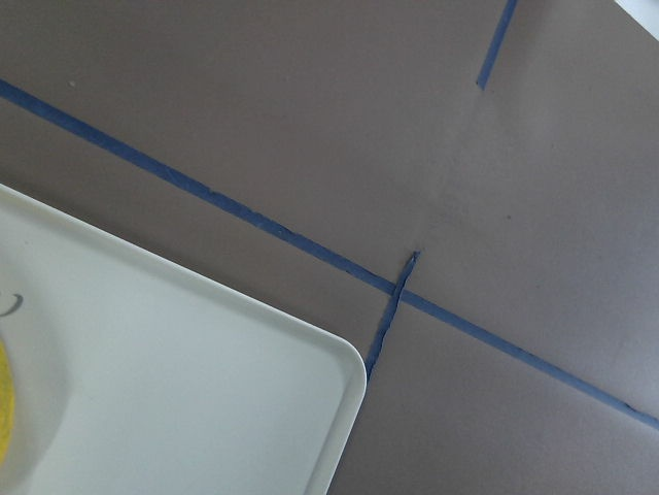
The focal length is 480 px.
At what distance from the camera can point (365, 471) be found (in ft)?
1.205

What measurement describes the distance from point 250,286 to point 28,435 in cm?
16.0

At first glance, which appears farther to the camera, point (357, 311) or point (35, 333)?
point (357, 311)

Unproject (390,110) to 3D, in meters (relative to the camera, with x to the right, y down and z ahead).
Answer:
(0.050, -0.116, 0.398)

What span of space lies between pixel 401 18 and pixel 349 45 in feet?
0.195

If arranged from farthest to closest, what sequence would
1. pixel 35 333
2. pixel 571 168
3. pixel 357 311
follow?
pixel 571 168
pixel 357 311
pixel 35 333

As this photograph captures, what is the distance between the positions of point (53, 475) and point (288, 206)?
8.96 inches

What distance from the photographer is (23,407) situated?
283 mm

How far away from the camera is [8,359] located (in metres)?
0.282

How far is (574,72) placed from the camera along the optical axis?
48.4 cm

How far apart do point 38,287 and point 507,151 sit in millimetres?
390

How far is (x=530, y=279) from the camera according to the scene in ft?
1.454

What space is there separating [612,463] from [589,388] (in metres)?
0.081

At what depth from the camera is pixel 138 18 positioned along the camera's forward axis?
32.6 centimetres

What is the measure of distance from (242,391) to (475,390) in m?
0.203

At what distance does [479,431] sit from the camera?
0.411 meters

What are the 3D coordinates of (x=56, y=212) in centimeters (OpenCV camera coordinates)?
(-16.8, -2.3, 29.3)

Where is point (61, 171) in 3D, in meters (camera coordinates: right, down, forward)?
(-0.169, -0.049, 0.301)

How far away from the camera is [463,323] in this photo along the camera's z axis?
0.412 m

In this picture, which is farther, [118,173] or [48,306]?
[118,173]

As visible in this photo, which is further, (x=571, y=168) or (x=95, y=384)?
(x=571, y=168)

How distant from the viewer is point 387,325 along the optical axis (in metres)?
0.383

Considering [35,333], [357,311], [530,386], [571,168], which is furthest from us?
[571,168]
